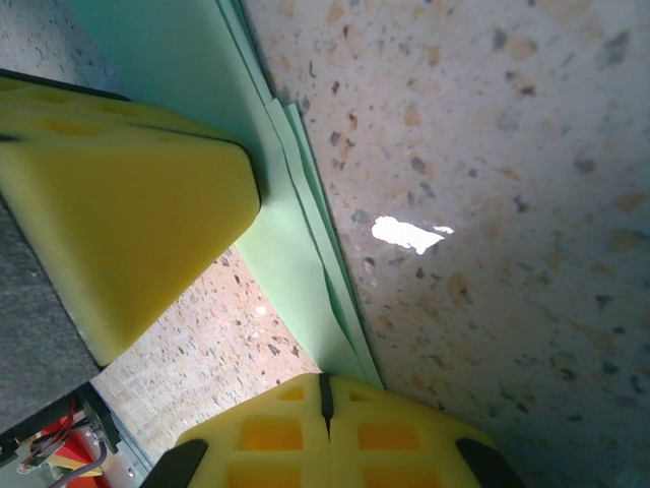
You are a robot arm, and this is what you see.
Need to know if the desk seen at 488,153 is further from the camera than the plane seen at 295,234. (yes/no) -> No
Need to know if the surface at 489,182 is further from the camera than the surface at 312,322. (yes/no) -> No
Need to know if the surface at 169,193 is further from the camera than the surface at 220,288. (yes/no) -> No
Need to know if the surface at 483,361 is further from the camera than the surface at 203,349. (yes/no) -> No
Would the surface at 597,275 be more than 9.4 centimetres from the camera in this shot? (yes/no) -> No
